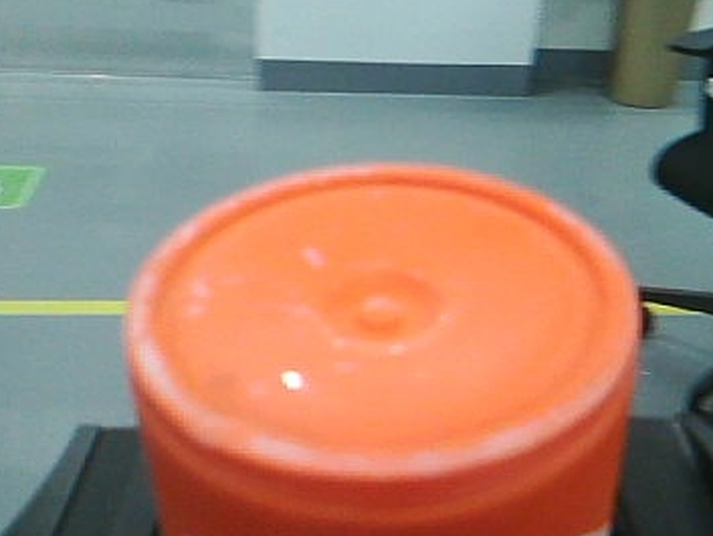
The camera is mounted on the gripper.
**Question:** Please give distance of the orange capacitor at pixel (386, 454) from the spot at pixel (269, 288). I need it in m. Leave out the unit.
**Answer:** 0.02

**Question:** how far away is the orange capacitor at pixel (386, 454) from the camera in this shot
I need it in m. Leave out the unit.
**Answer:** 0.07

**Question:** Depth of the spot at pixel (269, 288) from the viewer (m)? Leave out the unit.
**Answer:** 0.09

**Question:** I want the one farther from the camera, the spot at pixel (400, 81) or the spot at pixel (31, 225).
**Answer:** spot at pixel (400, 81)

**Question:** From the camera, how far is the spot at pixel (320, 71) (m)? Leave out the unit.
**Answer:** 3.42

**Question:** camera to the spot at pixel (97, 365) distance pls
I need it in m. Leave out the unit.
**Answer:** 1.94

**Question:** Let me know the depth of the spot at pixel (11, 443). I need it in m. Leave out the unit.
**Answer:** 1.73

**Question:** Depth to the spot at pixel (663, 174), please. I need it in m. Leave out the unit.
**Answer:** 1.85

